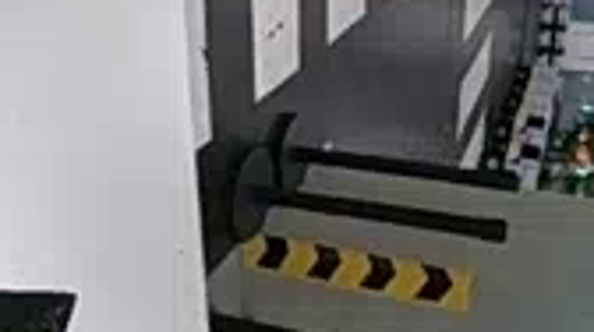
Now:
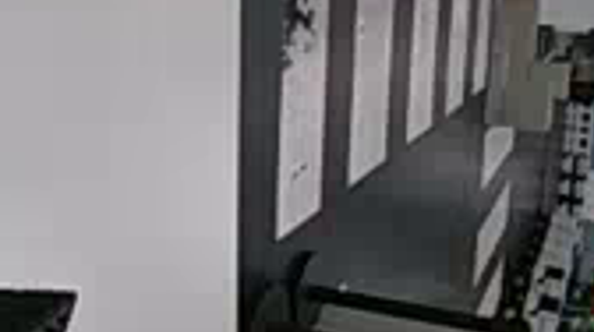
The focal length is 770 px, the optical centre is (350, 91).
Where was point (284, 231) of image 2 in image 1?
[262, 93]
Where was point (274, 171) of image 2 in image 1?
[247, 30]
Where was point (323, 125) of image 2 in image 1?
out of view
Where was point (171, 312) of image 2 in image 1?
[108, 196]
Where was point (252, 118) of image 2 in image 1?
out of view
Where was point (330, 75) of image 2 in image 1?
out of view
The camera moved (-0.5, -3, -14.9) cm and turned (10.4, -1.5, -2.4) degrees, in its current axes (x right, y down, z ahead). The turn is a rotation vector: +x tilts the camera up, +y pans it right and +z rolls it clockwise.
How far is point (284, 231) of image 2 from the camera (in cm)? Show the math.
Match in image 1: (262, 93)
Lens distortion: small
With the camera's turn undone = (262, 93) rotated by (-10.4, 1.5, 2.4) degrees = (278, 231)
Parallax in x = 278 − 284 = -6 px, too small to triangulate
Depth ≈ 281.7 cm
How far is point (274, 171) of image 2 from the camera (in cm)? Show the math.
Match in image 1: (247, 30)
Lens distortion: small
With the camera's turn undone = (247, 30) rotated by (-10.4, 1.5, 2.4) degrees = (267, 166)
Parallax in x = 267 − 274 = -7 px, too small to triangulate
Depth ≈ 267.3 cm
